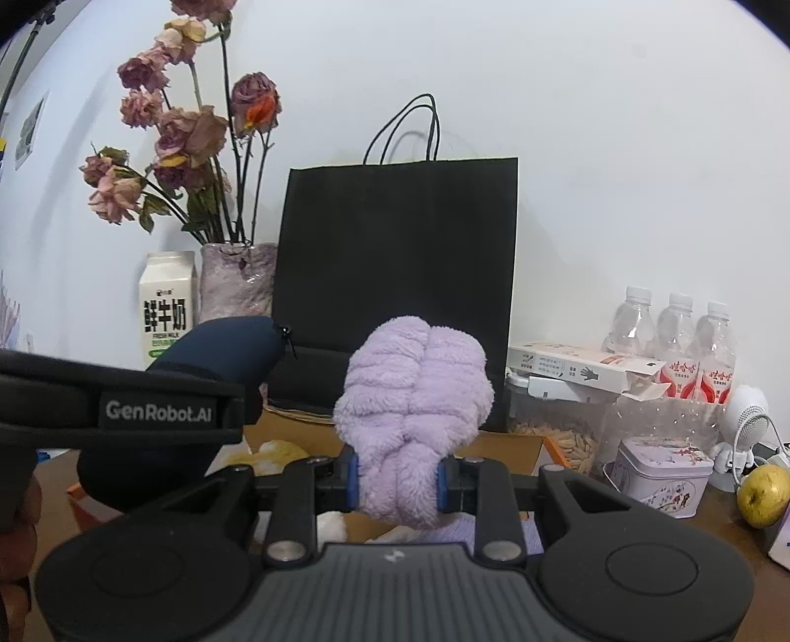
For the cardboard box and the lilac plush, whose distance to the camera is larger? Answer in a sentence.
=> Between the cardboard box and the lilac plush, the one lying at greater depth is the cardboard box.
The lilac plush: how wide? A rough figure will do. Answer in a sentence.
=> Edge to edge, the lilac plush spans 51 millimetres.
